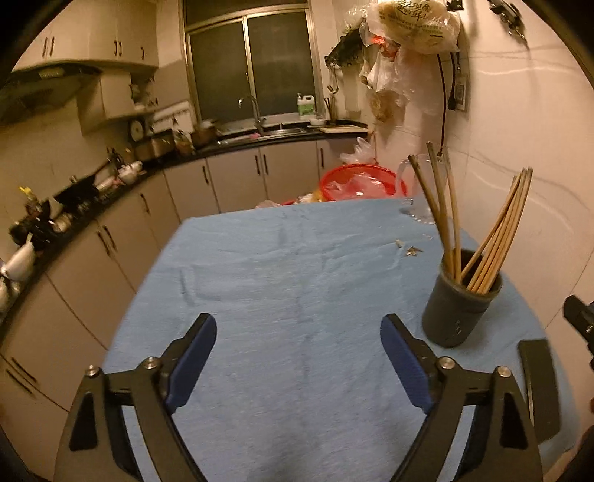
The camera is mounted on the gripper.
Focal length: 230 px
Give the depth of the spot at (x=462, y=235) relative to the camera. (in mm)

415 millimetres

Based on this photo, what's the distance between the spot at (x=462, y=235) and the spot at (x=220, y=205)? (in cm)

149.4 centimetres

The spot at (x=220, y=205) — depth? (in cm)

155.0 centimetres

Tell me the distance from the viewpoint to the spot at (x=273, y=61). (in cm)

142.7 centimetres

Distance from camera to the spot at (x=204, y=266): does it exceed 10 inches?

Yes

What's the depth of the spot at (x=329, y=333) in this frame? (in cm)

27.1 centimetres

